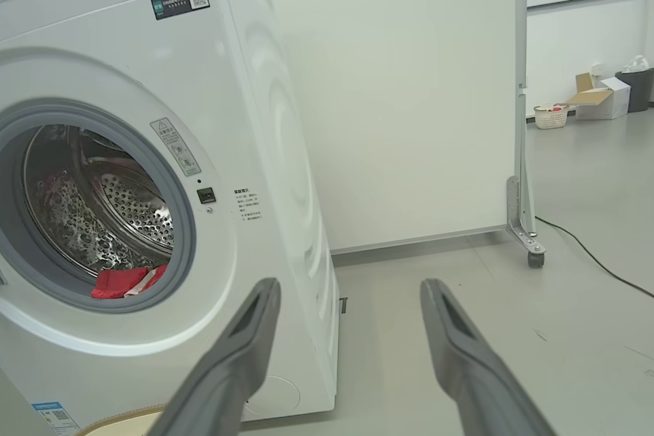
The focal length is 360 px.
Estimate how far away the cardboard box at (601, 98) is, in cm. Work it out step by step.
Physical size ≈ 32.2 cm
Edges: (575, 95), (627, 102)
Size in pixels = √((627 − 575)² + (102 − 95)²) = 52 px
Distance from the camera = focal length × physical size ÷ size in pixels = 360 × 32.2 ÷ 52 = 222.9 cm
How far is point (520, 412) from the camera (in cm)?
6.8
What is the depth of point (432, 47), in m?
0.857
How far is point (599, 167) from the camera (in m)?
1.515
